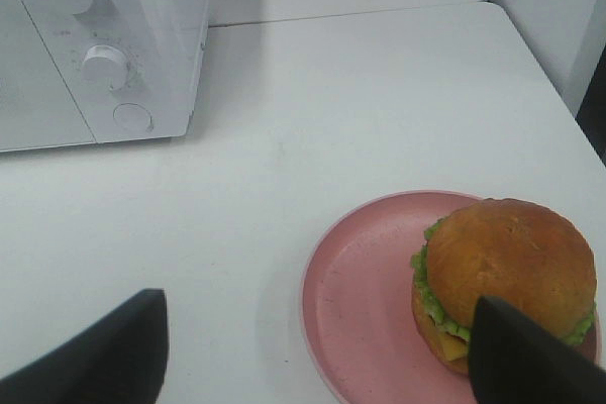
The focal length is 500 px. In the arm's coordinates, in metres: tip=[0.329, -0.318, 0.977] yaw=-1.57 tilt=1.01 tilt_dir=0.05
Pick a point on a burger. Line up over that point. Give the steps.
Burger: at (505, 272)
Going straight down, the gripper lands: below the image
Error right in the image ≈ 0.094 m
Error up in the image ≈ 0.087 m
Image right, in the arm's axes = (cos(yaw), sin(yaw)) = (cos(-1.57), sin(-1.57)) = (0.001, -1.000)
Image up, in the arm's axes = (-sin(yaw), cos(yaw)) = (1.000, 0.001)
Move = error right × image right + error up × image up = 0.094 × (0.001, -1.000) + 0.087 × (1.000, 0.001) = (0.087, -0.094) m
Goal = tip + move = (0.329, -0.318) + (0.087, -0.094) = (0.416, -0.412) m
Distance to move = √(0.087² + (-0.094)²) = 0.128 m
Lined up already (within 0.02 m)? 0.128 ≥ 0.02, so no
